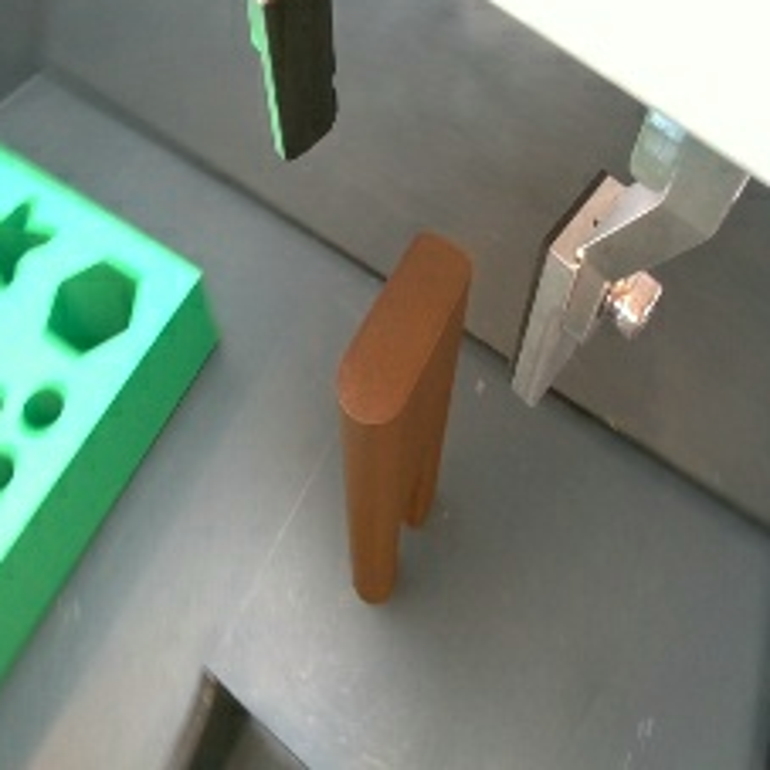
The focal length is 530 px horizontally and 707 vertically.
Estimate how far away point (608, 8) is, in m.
0.07
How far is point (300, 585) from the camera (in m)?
0.28
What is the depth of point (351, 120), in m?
0.37
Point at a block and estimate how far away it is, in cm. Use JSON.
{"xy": [395, 381], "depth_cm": 16.4}
